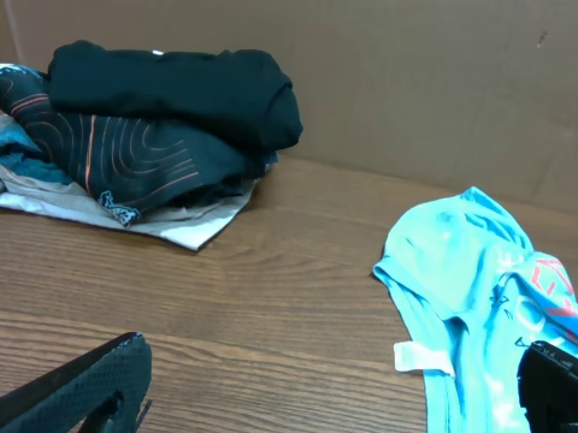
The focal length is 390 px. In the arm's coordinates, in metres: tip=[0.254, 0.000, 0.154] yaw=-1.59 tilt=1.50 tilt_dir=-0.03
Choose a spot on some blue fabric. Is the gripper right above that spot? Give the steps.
Blue fabric: pixel (15, 152)
Spot straight below the gripper: below the picture
Error right in the picture ≈ -0.273 m
Error up in the picture ≈ 0.264 m
Picture right, in the arm's axes = (cos(yaw), sin(yaw)) = (cos(-1.59), sin(-1.59)) = (-0.019, -1.000)
Picture up, in the arm's axes = (-sin(yaw), cos(yaw)) = (1.000, -0.019)
Move = error right × picture right + error up × picture up = -0.273 × (-0.019, -1.000) + 0.264 × (1.000, -0.019) = (0.269, 0.268) m
Target = tip + move = (0.254, 0.000) + (0.269, 0.268) = (0.523, 0.268) m
Length of the move = √(0.269² + 0.268²) = 0.380 m
Lined up (within 0.02 m)? 0.380 ≥ 0.02, so no
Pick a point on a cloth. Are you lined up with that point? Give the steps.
Cloth: pixel (223, 90)
Spot straight below the gripper: below the picture
Error right in the picture ≈ -0.108 m
Error up in the picture ≈ 0.330 m
Picture right, in the arm's axes = (cos(yaw), sin(yaw)) = (cos(-1.59), sin(-1.59)) = (-0.019, -1.000)
Picture up, in the arm's axes = (-sin(yaw), cos(yaw)) = (1.000, -0.019)
Move = error right × picture right + error up × picture up = -0.108 × (-0.019, -1.000) + 0.330 × (1.000, -0.019) = (0.332, 0.102) m
Target = tip + move = (0.254, 0.000) + (0.332, 0.102) = (0.586, 0.102) m
Length of the move = √(0.332² + 0.102²) = 0.347 m
Lined up (within 0.02 m)? 0.347 ≥ 0.02, so no
